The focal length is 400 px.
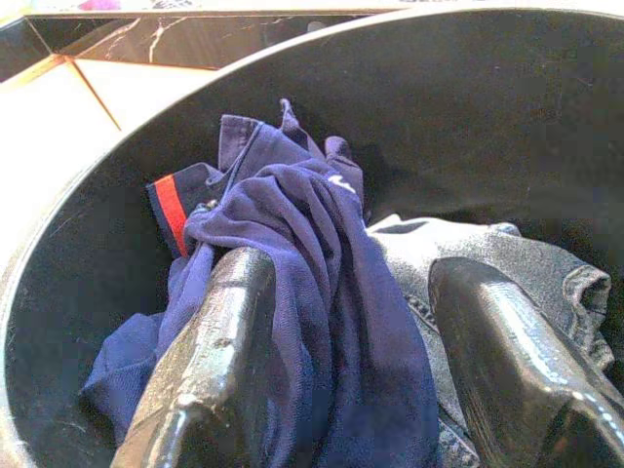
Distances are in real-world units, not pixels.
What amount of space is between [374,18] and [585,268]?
190 millimetres

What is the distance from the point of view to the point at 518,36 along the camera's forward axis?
210 millimetres

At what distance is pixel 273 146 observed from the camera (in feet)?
0.712

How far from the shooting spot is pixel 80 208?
19.3 cm

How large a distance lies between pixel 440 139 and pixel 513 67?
62 millimetres

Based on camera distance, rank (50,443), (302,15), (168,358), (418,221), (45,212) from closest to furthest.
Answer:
(168,358) → (50,443) → (45,212) → (418,221) → (302,15)

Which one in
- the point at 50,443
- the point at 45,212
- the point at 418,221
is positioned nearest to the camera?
the point at 50,443

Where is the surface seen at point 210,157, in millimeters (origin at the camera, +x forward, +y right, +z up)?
(253, -67, 48)

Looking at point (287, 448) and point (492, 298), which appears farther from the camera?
point (287, 448)

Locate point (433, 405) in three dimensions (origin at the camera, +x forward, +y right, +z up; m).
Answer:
(0.144, 0.042, -0.062)

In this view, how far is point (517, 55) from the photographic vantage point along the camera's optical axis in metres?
0.216

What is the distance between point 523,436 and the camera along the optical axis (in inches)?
2.43

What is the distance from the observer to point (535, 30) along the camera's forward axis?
0.204m

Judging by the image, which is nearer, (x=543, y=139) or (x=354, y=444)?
(x=354, y=444)

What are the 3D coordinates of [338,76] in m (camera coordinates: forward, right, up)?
(0.248, 0.014, 0.097)

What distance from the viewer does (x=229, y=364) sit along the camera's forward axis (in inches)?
2.40

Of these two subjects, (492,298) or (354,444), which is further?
(354,444)

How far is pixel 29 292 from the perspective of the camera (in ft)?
0.504

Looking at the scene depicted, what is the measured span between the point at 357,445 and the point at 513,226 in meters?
0.191

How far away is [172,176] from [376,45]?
0.464 feet

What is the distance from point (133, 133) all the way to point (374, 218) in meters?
0.188

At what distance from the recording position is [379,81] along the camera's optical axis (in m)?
0.250
